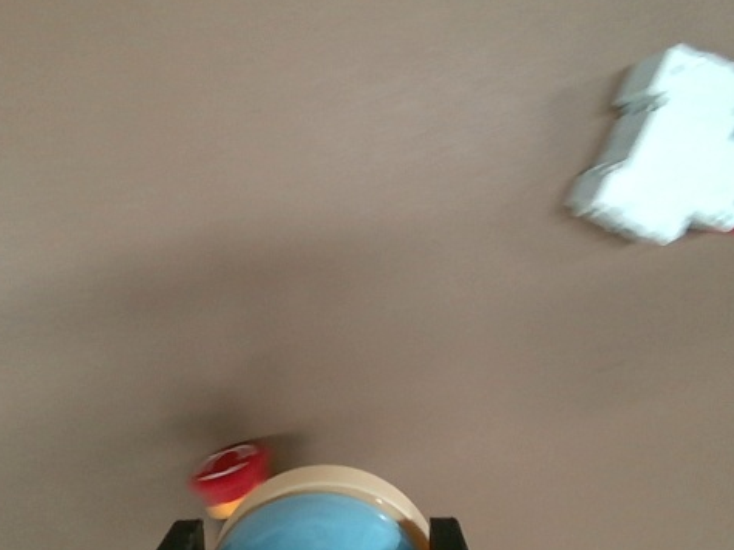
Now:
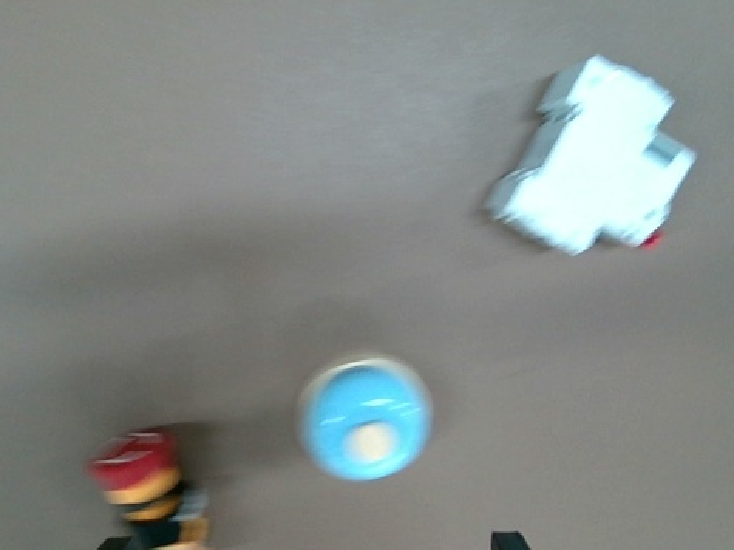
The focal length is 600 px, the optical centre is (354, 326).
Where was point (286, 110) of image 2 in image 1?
[365, 122]
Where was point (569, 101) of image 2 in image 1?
[650, 92]
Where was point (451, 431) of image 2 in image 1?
[542, 431]
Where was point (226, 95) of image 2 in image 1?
[307, 111]
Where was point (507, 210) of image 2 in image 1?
[592, 206]
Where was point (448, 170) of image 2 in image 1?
[527, 170]
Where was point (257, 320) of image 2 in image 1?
[344, 330]
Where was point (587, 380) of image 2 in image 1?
[678, 373]
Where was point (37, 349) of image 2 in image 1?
[134, 370]
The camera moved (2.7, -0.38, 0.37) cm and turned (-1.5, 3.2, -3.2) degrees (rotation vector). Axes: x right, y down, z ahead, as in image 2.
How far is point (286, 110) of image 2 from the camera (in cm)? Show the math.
In image 1: (365, 122)
Lens distortion: small
Corrected for the turn = (365, 122) rotated by (1.5, -3.2, 3.2) degrees = (343, 104)
Shift in x = 343 − 286 = 57 px
Pixels from centre = 343 − 354 = -11 px
Depth = (focal length × move right − pixels from centre × move ahead) / shift = (600 × 2.7 − (-11) × 0.37) / 57 = (1620 − (-4.07)) / 57 = 1624.07 / 57 = 28.5 cm
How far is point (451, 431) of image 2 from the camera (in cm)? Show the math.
In image 1: (542, 431)
Lens distortion: small
Corrected for the turn = (542, 431) rotated by (1.5, -3.2, 3.2) degrees = (500, 423)
Shift in x = 500 − 451 = 49 px
Pixels from centre = 500 − 354 = 146 px
Depth = (focal length × move right − pixels from centre × move ahead) / shift = (600 × 2.7 − 146 × 0.37) / 49 = (1620 − 54.02) / 49 = 1565.98 / 49 = 32.0 cm
